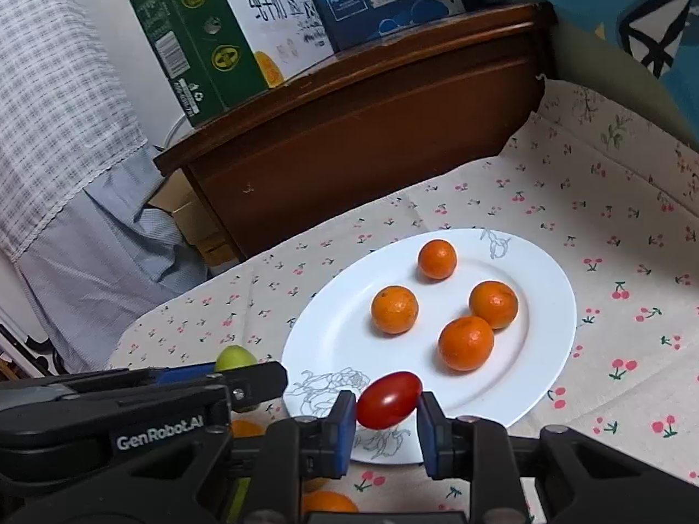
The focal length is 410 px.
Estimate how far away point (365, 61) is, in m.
0.360
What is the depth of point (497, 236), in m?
0.305
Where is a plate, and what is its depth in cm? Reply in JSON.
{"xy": [333, 351], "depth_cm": 29.1}
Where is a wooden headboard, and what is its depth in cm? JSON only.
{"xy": [390, 114], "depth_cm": 41.1}
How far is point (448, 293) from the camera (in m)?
0.292
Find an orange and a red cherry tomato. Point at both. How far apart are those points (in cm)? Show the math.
Orange: at (466, 338), depth ≈ 22.4 cm
Red cherry tomato: at (387, 400), depth ≈ 14.6 cm
Gap in the image plane ≈ 4.7 cm
Depth gap = 22.4 − 14.6 = 7.8 cm
Straight-line distance = √(gap in the image plane² + depth gap²) = √(4.7² + 7.8²) = 9.1 cm
